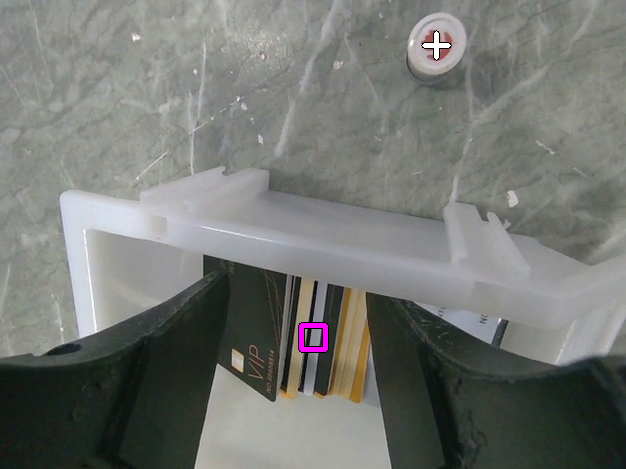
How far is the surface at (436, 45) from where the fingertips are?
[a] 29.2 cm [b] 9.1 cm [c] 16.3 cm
[b]
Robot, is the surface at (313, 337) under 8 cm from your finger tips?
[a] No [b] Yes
[b]
